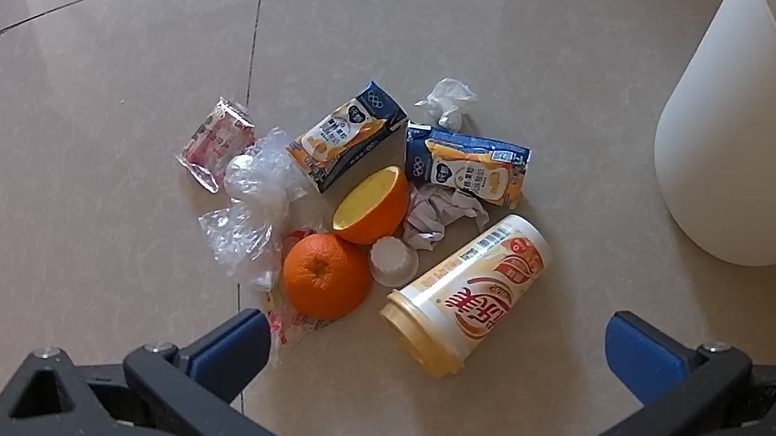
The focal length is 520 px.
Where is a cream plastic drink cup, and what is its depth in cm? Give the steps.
Pixel: (465, 296)
Opposite edges: (406, 346), (546, 241)
Size in the image = √((546 - 406)² + (346 - 241)²) = 175 px
True size ≈ 14.5 cm
Depth = focal length × true size / size in the image = 520 × 14.5 / 175 = 43.1 cm
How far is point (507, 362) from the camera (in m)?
0.445
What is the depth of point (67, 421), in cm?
6.1
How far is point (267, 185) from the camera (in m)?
0.454
